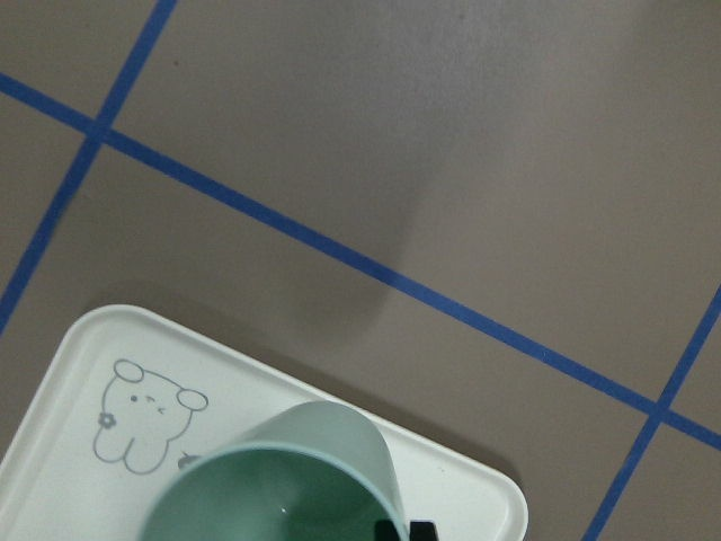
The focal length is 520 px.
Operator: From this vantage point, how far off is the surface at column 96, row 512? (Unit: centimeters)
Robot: 31.8
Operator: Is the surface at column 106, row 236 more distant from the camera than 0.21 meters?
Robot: yes
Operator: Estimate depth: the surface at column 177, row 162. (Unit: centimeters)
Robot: 30.8
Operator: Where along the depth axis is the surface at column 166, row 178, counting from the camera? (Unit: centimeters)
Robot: 30.9
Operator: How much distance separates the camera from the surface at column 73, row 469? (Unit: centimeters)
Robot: 31.4
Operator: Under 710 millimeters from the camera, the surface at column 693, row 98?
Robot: yes
